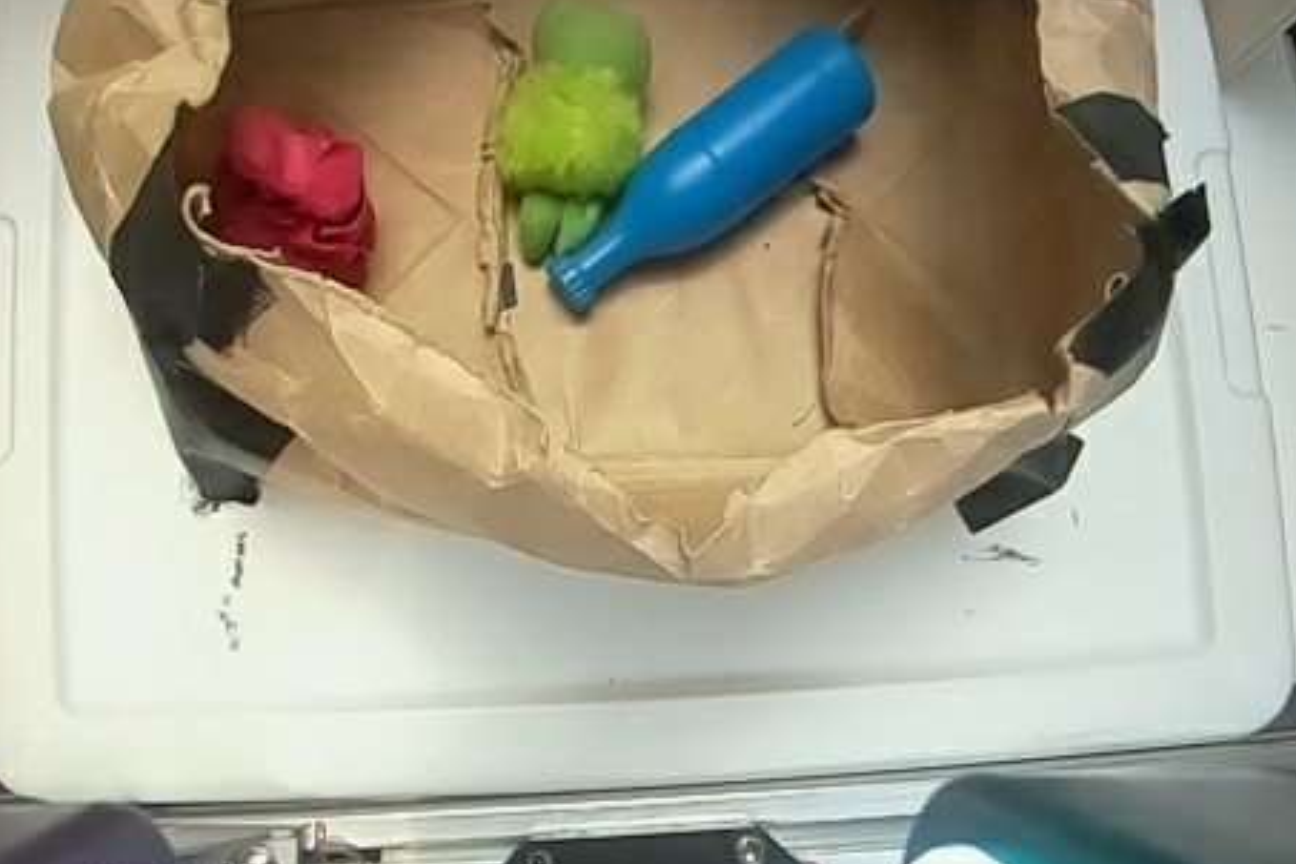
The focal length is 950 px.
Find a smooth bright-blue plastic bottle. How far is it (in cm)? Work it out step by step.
Pixel: (710, 164)
Endpoints: (552, 289), (864, 61)
Size in pixels = √((864 - 552)² + (289 - 61)²) = 386 px
True size ≈ 11.1 cm
Depth = focal length · true size / size in pixels = 950 · 11.1 / 386 = 27.3 cm
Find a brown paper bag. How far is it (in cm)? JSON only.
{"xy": [510, 450], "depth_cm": 16.6}
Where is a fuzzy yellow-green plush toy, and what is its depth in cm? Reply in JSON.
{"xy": [570, 118], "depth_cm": 26.6}
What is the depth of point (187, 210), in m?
0.171
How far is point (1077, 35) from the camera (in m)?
0.180
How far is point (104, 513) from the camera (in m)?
0.294
